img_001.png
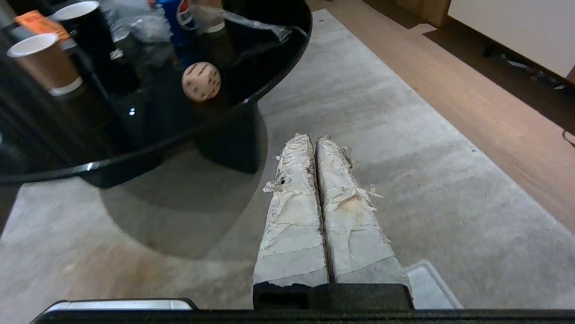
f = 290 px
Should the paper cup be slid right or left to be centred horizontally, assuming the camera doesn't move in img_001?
Right
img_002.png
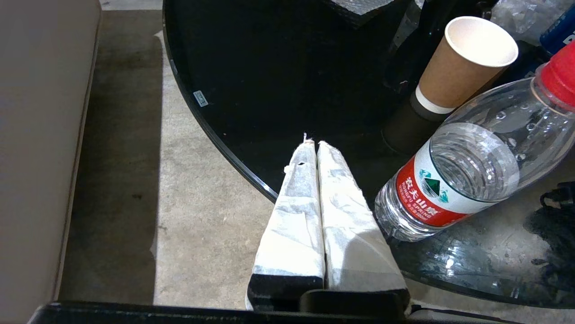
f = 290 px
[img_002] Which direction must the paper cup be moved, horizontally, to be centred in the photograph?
Left
